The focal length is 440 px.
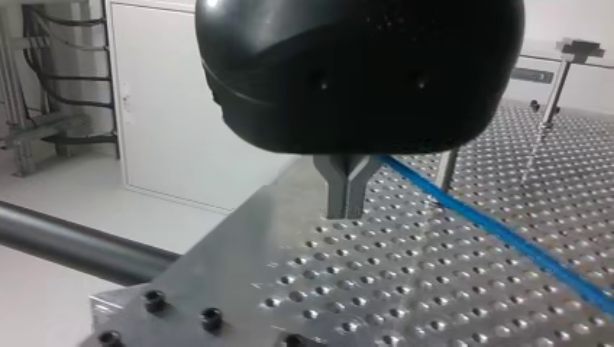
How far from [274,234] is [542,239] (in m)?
0.188

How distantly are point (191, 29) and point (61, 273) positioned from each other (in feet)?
2.670

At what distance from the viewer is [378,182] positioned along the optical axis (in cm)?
37.3

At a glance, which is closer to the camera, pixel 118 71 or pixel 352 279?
pixel 352 279

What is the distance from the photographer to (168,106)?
1.520m

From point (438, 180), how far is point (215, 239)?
7.04 inches

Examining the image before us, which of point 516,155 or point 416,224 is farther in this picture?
point 516,155

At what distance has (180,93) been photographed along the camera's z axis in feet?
4.866

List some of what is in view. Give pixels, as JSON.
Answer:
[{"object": "cable", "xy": [500, 232]}]

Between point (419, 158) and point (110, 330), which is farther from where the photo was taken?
point (419, 158)

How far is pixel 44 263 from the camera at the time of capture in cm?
126.2

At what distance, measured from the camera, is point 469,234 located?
304 millimetres

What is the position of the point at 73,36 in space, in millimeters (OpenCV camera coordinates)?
(-951, -600, 1758)

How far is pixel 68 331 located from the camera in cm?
104.6

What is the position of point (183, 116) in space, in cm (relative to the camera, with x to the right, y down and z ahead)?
(-44.4, -24.4, 151.7)

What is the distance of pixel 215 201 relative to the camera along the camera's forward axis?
1622mm

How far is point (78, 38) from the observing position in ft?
5.789

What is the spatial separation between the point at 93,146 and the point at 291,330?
79.41 inches
